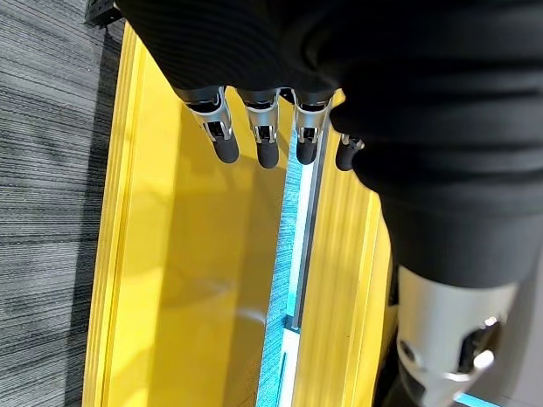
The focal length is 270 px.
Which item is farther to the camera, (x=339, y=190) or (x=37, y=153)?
(x=37, y=153)

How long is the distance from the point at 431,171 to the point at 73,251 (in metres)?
0.611

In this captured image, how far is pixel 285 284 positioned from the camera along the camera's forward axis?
3.313 ft

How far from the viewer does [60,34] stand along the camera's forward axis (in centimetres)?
49.4

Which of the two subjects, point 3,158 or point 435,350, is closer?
point 435,350

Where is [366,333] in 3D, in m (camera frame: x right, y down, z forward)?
(0.068, 0.093, 0.188)

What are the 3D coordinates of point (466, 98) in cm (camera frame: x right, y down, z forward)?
(3.3, -1.8, 4.6)

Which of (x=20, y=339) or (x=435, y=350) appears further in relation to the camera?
(x=20, y=339)

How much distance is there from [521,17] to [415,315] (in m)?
0.063

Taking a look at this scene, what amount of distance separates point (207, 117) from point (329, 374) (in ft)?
0.600

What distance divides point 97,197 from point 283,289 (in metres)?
0.681

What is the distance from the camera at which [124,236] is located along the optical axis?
39.4 cm

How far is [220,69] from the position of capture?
0.280ft

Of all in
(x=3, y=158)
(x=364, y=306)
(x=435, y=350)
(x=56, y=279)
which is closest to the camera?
(x=435, y=350)

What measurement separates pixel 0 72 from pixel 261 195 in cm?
50.1

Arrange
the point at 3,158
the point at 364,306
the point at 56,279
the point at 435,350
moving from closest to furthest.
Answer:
the point at 435,350, the point at 364,306, the point at 3,158, the point at 56,279

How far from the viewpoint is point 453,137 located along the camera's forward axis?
0.049 meters

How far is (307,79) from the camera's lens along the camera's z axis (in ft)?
0.288

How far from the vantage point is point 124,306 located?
0.394 meters

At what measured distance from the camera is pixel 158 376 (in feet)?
1.466

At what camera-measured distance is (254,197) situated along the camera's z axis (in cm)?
67.7

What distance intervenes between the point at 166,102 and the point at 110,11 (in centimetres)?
18.3

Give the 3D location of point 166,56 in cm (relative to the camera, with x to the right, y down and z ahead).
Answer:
(-3.1, -4.3, 8.5)
